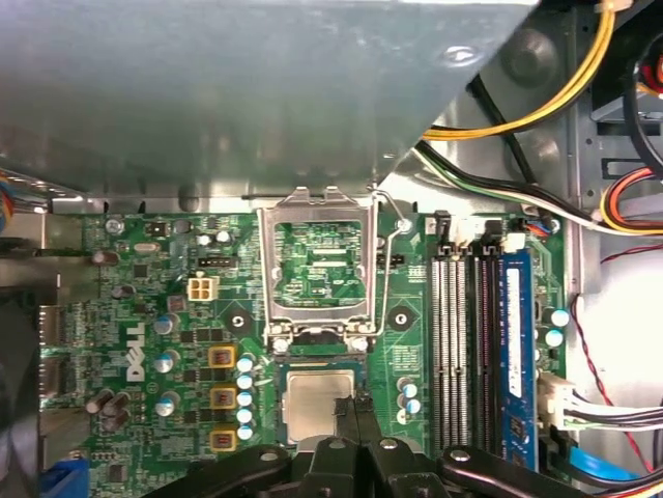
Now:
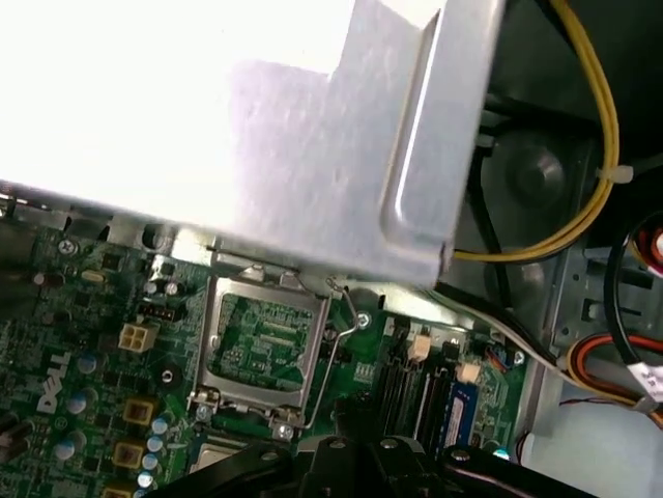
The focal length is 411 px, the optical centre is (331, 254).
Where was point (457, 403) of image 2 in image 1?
[511, 272]
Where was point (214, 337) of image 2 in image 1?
[276, 269]
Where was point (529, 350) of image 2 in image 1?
[562, 212]
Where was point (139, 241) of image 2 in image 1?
[176, 207]
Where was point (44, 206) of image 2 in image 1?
[79, 198]
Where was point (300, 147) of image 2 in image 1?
out of view
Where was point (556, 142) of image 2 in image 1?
[541, 21]
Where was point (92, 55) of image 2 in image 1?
out of view
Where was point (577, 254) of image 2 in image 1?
[585, 120]
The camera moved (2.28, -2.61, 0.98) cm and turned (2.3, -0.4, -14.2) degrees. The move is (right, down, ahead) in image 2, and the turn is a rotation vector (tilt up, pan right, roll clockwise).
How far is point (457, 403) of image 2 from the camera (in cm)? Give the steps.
Match in image 1: (511, 272)
Lens distortion: small
Without the rotation = (511, 272) rotated by (-2.3, 0.4, 14.2) degrees = (503, 333)
Shift in y = 333 − 403 = -70 px
Pixels from centre = 333 − 254 = 79 px
Depth = (focal length × move down − pixels from centre × move ahead) / shift = (411 × (-2.61) − 79 × 0.98) / (-70) = (-1072.71 − 77.42) / (-70) = -1150.13 / (-70) = 16.4 cm
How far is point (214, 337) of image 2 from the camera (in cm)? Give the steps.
Match in image 1: (276, 269)
Lens distortion: small
Without the rotation = (276, 269) rotated by (-2.3, 0.4, 14.2) degrees = (275, 272)
Shift in y = 272 − 337 = -65 px
Pixels from centre = 272 − 254 = 18 px
Depth = (focal length × move down − pixels from centre × move ahead) / shift = (411 × (-2.61) − 18 × 0.98) / (-65) = (-1072.71 − 17.64) / (-65) = -1090.35 / (-65) = 16.8 cm
